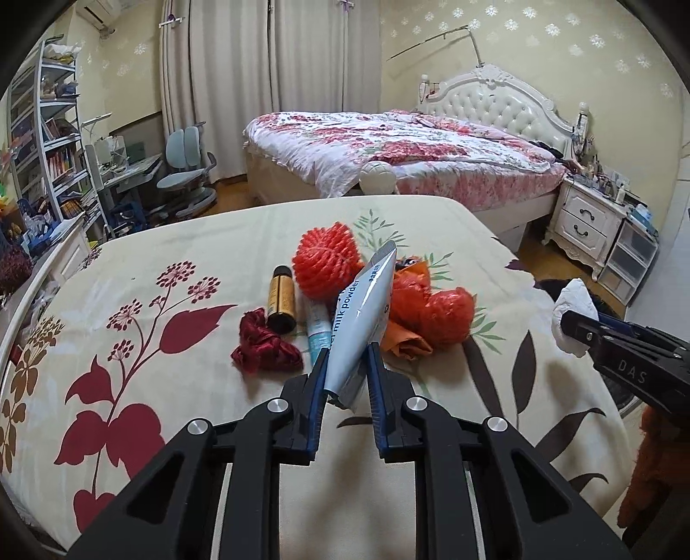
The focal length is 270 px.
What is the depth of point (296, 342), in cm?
20.6
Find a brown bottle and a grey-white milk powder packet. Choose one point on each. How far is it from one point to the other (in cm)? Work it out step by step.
Brown bottle: pixel (281, 304), depth: about 20.7 cm
Grey-white milk powder packet: pixel (362, 318), depth: about 11.9 cm
Difference across the image: about 5.9 cm
Depth difference = 20.7 - 11.9 = 8.8 cm
Total distance = sqrt(difference across the image^2 + depth difference^2) = sqrt(5.9^2 + 8.8^2) = 10.6 cm
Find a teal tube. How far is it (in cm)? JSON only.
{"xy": [317, 334], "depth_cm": 20.0}
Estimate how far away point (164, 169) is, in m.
1.92
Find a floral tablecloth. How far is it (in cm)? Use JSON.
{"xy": [172, 301], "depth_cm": 24.4}
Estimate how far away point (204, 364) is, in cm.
18.7
